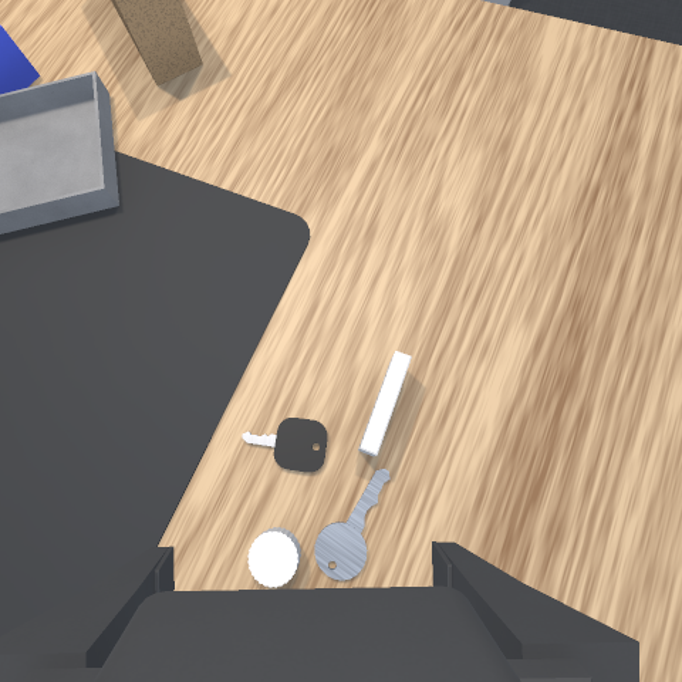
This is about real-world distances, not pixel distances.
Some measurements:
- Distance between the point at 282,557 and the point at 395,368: 10.3cm
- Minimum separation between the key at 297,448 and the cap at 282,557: 2.8cm
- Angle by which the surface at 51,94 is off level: 90°
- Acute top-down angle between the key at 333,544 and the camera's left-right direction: 68°
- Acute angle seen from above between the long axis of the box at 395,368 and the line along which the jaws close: 67°
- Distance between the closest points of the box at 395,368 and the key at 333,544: 0.7cm
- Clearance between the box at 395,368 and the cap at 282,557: 5.2cm
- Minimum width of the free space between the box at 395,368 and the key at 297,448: 1.6cm
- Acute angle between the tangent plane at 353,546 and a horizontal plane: 0°
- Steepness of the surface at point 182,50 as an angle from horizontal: 90°
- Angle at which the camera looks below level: 73°
